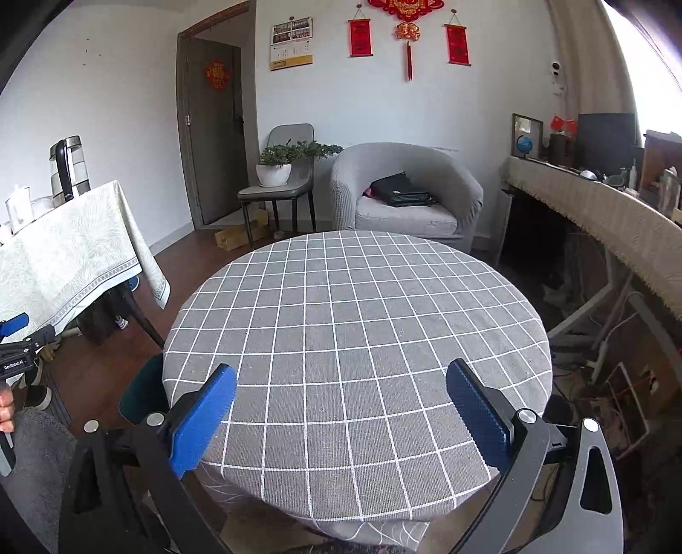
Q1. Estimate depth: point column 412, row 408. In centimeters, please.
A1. Roughly 19.4 cm from the viewpoint.

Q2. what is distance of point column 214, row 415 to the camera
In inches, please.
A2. I'd say 3.4 in.

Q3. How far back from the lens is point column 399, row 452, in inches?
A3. Looks like 6.4 in.

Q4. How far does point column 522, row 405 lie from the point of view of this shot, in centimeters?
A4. Somewhere near 17.7 cm.

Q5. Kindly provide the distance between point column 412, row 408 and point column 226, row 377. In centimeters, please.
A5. roughly 15.6 cm

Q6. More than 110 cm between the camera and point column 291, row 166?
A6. Yes.

